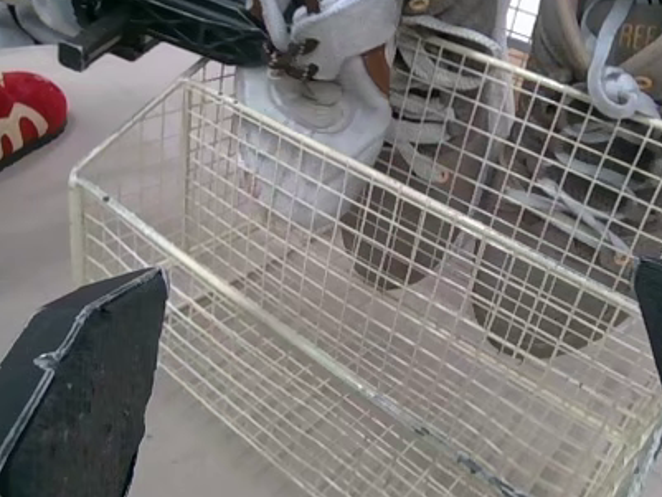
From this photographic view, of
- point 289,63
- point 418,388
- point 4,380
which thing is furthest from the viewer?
point 418,388

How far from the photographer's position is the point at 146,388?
9.3cm

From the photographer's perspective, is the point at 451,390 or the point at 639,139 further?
the point at 451,390

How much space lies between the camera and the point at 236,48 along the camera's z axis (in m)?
0.27

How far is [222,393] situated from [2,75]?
0.995 ft

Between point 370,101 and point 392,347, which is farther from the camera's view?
point 392,347

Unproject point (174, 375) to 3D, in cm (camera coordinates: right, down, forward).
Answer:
(-7.9, 6.3, 33.0)

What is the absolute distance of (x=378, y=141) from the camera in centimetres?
28.1

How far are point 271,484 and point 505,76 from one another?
210 mm

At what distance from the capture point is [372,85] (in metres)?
0.26

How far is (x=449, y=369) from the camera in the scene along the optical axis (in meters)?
0.36

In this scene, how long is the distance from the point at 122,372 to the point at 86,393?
0.01 metres

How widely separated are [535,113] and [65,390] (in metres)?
0.26

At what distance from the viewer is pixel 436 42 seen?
289mm

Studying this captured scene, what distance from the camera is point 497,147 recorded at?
1.012ft

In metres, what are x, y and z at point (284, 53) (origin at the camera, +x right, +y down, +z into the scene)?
(-0.018, -0.075, 0.247)

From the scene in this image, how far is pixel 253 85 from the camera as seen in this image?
27.3cm

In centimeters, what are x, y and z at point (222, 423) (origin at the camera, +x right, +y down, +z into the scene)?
(-5.2, 8.3, 31.2)

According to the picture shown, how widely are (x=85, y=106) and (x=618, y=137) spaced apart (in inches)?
17.54

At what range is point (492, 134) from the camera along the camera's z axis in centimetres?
30.0

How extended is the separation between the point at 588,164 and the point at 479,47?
72 mm

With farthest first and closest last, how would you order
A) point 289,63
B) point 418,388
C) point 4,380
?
point 418,388 > point 289,63 > point 4,380
